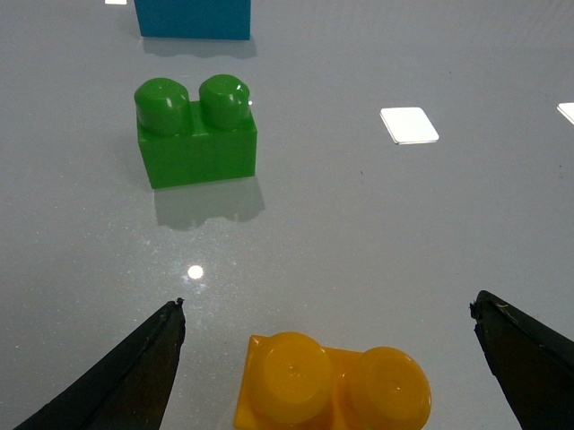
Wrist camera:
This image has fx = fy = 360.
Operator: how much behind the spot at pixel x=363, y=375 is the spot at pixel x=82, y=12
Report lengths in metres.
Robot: ~0.212 m
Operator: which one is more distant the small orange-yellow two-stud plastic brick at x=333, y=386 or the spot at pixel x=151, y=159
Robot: The spot at pixel x=151, y=159
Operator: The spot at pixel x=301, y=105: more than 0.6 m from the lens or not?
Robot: No
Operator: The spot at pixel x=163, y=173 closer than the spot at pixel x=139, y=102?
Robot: No
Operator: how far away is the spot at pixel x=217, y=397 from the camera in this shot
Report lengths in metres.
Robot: ~0.154 m
